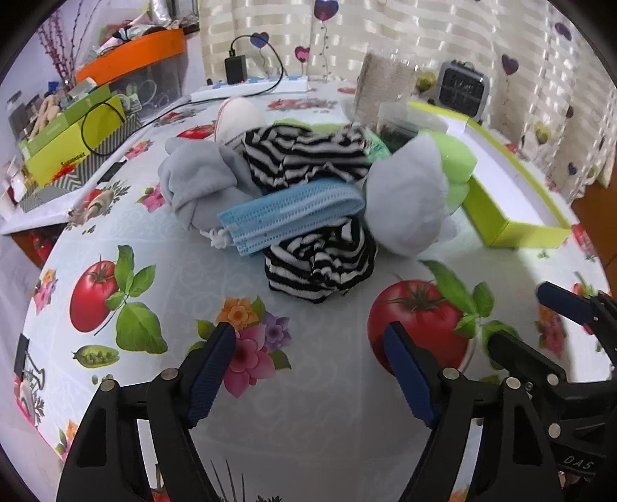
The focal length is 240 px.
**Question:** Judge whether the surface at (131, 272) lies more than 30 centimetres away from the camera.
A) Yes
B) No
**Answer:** B

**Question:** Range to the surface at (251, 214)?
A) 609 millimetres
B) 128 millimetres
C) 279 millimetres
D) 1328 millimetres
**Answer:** B

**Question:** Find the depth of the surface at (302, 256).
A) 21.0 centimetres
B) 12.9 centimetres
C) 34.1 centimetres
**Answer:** B

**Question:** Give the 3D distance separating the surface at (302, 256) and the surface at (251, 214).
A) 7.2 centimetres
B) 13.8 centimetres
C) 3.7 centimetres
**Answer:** C

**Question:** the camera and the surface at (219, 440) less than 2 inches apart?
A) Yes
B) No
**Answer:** B

